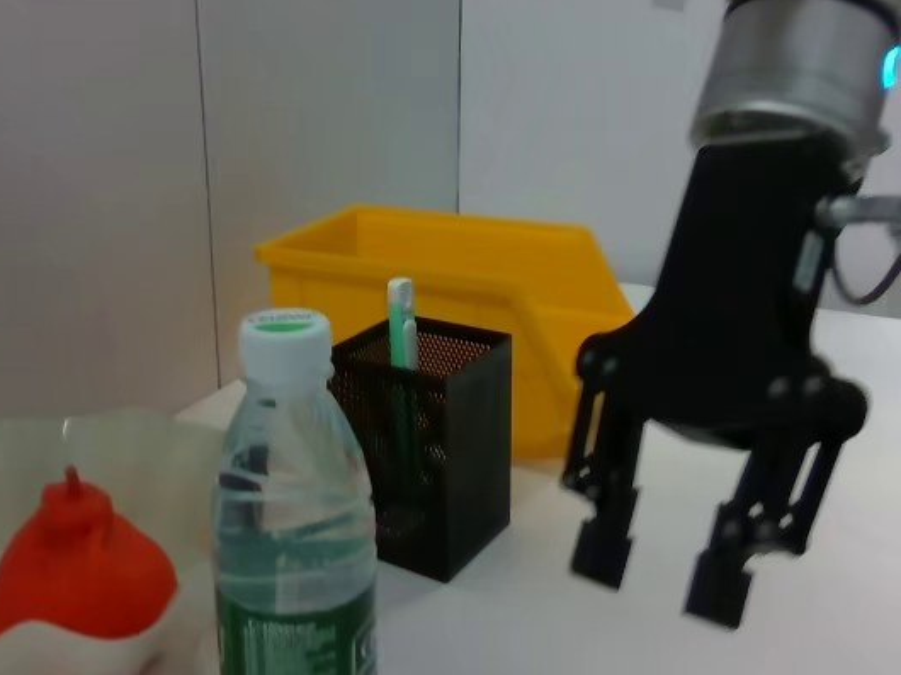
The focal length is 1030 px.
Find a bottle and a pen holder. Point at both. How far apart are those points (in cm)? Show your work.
Bottle: at (294, 517), depth ≈ 34.8 cm
Pen holder: at (434, 424), depth ≈ 49.3 cm
Difference in the image plane ≈ 6.0 cm
Depth difference = 49.3 - 34.8 = 14.5 cm
Total distance = sqrt(difference in the image plane^2 + depth difference^2) = sqrt(6.0^2 + 14.5^2) = 15.7 cm
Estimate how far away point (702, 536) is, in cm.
55.0
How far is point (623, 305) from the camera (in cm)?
70.3
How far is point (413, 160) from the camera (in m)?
0.98
